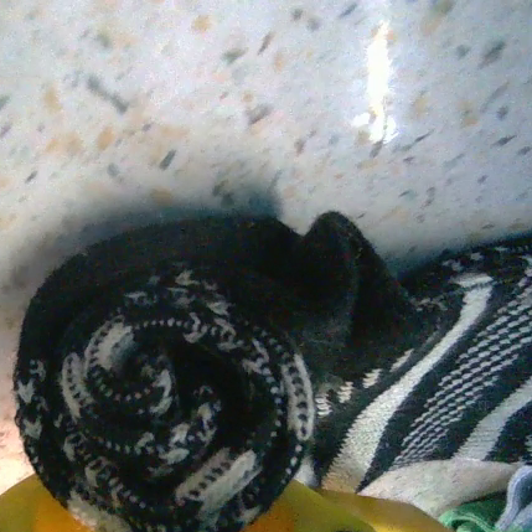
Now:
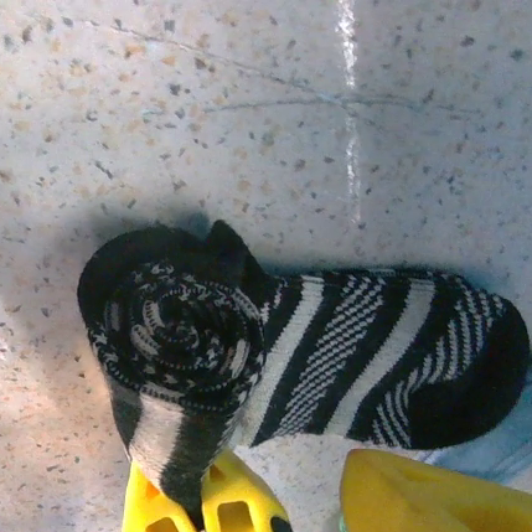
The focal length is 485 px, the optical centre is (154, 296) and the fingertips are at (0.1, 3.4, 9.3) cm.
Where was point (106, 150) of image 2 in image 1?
[107, 50]
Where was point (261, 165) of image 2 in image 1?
[419, 59]
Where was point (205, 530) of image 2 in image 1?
out of view
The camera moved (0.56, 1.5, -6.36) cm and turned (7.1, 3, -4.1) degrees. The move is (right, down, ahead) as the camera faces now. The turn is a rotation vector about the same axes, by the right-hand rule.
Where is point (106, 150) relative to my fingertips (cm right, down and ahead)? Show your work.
Same point in image 1: (107, 50)
Lens distortion: small
With the camera's turn undone = (107, 50) rotated by (-7.1, -3, 4.1) degrees = (99, 117)
Disparity in y = 117 − 150 = -33 px
Pixels from centre = 117 − 296 = -179 px
Depth = (focal length × move down − pixels from centre × move ahead) ÷ disparity = (485 × 1.5 − (-179) × (-6.36)) ÷ (-33) = (727.5 − 1138.44) ÷ (-33) = -410.94 ÷ (-33) = 12.5 cm
Right of the camera = (x − centre x) × depth ÷ focal length = (106 − 154) × 12.5 ÷ 485 = -1.2 cm
Down from the camera = (y − centre y) × depth ÷ focal length = (150 − 296) × 12.5 ÷ 485 = -3.8 cm
From the fingertips = (right, down, depth) − fingertips = (-1.2, -3.8, 12.5) − (0.1, 3.4, 9.3) = (-1.3, -7.2, 3.2) cm
Would the fingertips close on that exact spot? no
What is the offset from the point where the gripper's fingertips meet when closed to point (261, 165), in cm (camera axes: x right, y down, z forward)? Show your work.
Same point in image 1: (419, 59)
Lens distortion: small
With the camera's turn undone = (419, 59) rotated by (-7.1, -3, 4.1) degrees = (388, 151)
Disparity in x = 388 − 261 = 127 px
Pixels from centre = 388 − 154 = 234 px
Depth = (focal length × move right − pixels from centre × move ahead) ÷ disparity = (485 × 0.56 − 234 × (-6.36)) ÷ 127 = (271.6 − (-1488.24)) ÷ 127 = 1759.84 ÷ 127 = 13.9 cm
Right of the camera = (x − centre x) × depth ÷ focal length = (261 − 154) × 13.9 ÷ 485 = 3.1 cm
Down from the camera = (y − centre y) × depth ÷ focal length = (165 − 296) × 13.9 ÷ 485 = -3.8 cm
From the fingertips = (right, down, depth) − fingertips = (3.1, -3.8, 13.9) − (0.1, 3.4, 9.3) = (3.0, -7.2, 4.6) cm
Would the fingertips close on that exact spot? no
